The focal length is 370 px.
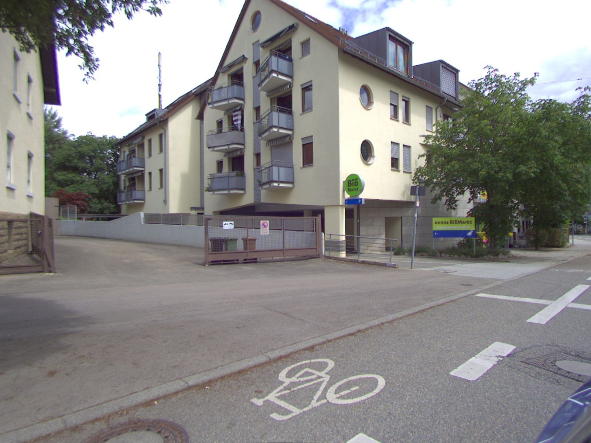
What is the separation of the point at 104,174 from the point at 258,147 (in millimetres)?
21740

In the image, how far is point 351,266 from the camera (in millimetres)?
13037

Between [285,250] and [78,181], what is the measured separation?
28.5 meters

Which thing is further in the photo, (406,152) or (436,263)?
(406,152)

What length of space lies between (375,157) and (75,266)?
1433cm

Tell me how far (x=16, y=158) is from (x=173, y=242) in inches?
324

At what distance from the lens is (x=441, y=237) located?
23145 mm

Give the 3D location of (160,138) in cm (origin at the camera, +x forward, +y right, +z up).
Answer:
(2951, -1102, 651)

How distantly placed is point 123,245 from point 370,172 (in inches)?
505

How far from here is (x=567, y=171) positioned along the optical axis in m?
16.1

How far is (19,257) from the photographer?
12.4 m

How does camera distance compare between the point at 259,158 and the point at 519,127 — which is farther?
the point at 259,158

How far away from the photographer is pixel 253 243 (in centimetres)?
1342

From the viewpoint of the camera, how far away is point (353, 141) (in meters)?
18.1

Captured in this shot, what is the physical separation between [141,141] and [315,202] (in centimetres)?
2087

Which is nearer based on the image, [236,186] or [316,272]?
[316,272]

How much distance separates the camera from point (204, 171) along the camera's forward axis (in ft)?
88.6

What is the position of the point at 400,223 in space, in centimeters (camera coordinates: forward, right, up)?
(2217, 630, -11)

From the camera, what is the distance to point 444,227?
758 inches

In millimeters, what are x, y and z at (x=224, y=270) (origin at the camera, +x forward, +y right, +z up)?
(11579, -2272, -1490)

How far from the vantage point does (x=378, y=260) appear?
16267mm

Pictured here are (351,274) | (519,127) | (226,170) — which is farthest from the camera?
(226,170)

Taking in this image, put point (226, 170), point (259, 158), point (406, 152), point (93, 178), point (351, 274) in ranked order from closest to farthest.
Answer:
point (351, 274)
point (406, 152)
point (259, 158)
point (226, 170)
point (93, 178)
